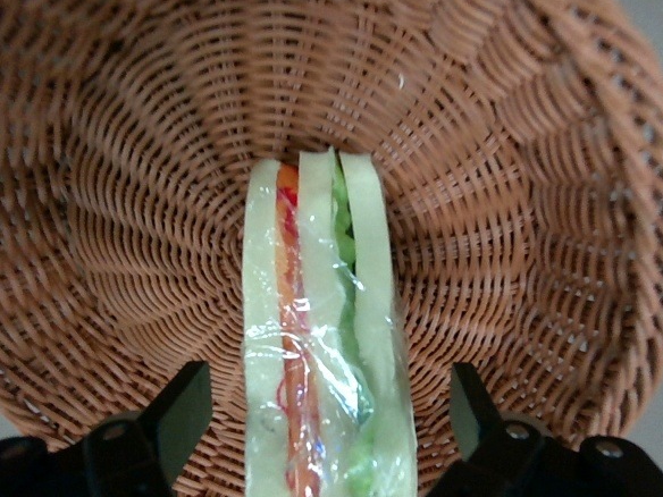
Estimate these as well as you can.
Suppose a robot labels objects in order along a horizontal pass, and the basket weave gets an earlier label than the sandwich. Did it start at the right or left? -> Right.
Would the basket weave have a smaller row number than the sandwich in an image array where row 0 is the top? -> Yes.
Would the basket weave survive a crop that discards everything to the right of the gripper? -> No.
